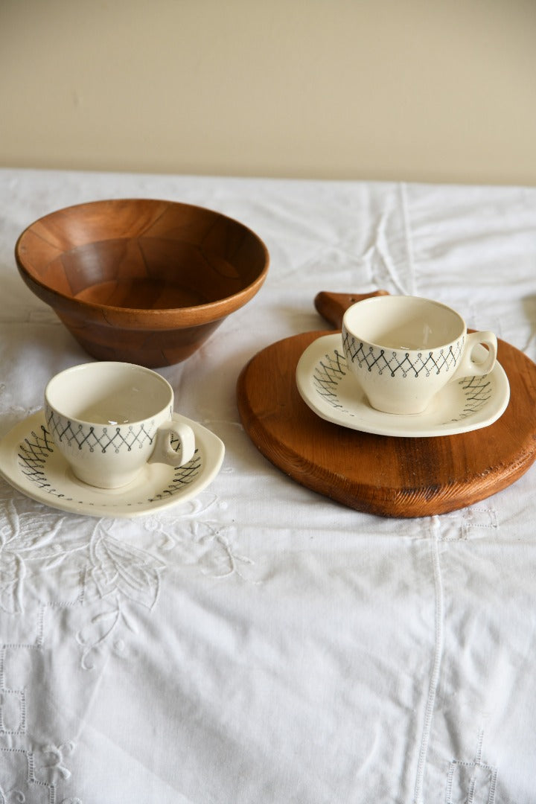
longest side of the wooden bowl located at <141, 275>	200 millimeters.
the wooden bowl located at <141, 275> camera distance	1011 millimeters.
the white saucer located at <360, 415> distance to camera	838 millimeters.
required jaw opening for the white ceramic teacup located at <410, 351>	81 millimeters.
